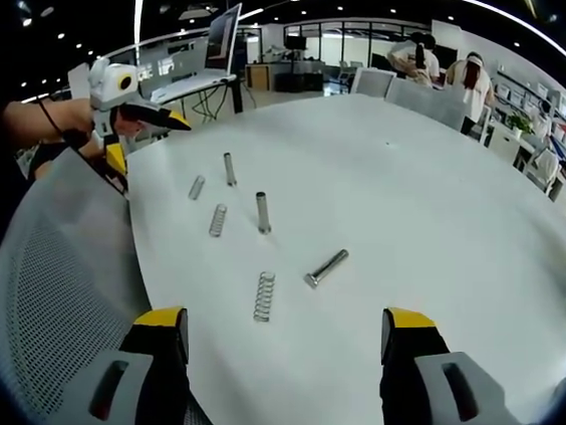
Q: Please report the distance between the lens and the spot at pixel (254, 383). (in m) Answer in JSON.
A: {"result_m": 0.139}
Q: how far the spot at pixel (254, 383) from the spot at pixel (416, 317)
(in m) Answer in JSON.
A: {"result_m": 0.151}
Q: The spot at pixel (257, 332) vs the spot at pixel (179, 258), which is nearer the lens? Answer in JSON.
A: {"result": "spot at pixel (257, 332)"}
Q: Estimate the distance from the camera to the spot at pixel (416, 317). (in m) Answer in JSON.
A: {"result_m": 0.067}
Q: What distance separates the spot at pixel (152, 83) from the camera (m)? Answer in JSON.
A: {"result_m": 3.699}
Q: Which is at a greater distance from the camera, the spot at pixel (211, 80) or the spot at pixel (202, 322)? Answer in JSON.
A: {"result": "spot at pixel (211, 80)"}
